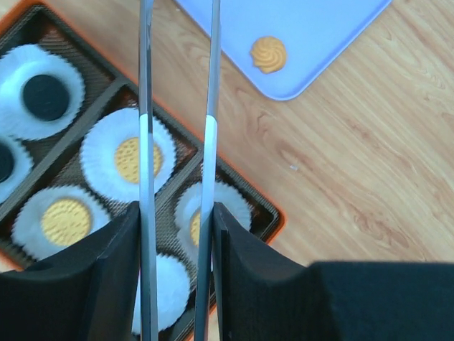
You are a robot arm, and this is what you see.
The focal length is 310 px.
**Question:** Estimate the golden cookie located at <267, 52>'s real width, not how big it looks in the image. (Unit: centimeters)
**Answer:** 3.8 cm

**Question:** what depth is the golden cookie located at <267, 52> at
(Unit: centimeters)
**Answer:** 34.4 cm

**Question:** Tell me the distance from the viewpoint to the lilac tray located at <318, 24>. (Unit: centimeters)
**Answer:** 36.1 cm

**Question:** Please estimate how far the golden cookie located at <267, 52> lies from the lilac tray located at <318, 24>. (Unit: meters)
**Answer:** 0.077 m

